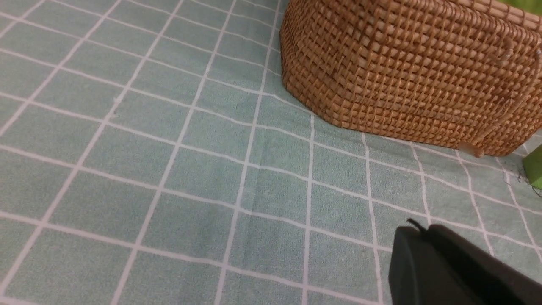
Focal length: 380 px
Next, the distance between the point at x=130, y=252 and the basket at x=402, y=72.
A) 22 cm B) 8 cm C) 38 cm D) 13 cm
A) 22 cm
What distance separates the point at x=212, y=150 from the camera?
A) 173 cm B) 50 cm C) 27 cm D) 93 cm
C) 27 cm
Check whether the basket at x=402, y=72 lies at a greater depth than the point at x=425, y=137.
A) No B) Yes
A) No
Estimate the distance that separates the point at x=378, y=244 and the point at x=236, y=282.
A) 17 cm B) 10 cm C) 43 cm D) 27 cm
B) 10 cm
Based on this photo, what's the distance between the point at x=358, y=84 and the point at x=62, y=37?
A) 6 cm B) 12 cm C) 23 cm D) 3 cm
C) 23 cm
